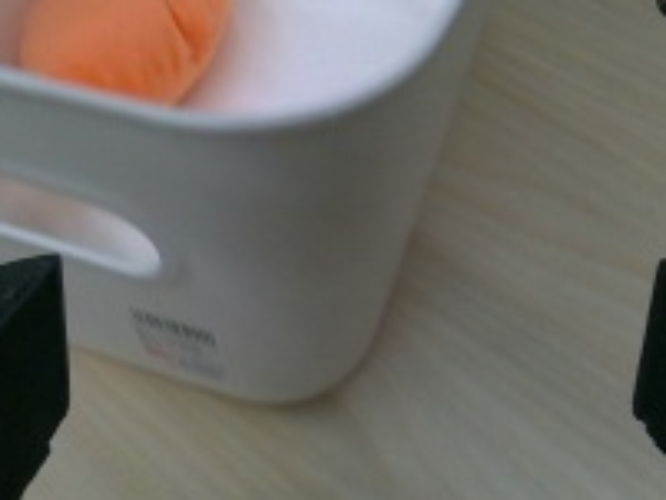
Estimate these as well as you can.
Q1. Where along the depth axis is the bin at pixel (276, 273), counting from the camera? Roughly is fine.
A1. Roughly 16 cm from the viewpoint.

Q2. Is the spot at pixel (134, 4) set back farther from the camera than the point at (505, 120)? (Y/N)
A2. N

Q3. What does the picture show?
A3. It shows a white plastic container with an orange object inside, on a light wood-grain surface between two dark gripper fingers.

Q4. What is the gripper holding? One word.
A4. Nothing

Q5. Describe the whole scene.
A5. A white plastic container with rounded corners and a handle slot sits on a light wood-grain surface. An orange, soft-looking object is partly visible inside it, and there is a small barcode label on its side. Dark gripper fingers show at the left and right edges of the slightly blurry view.

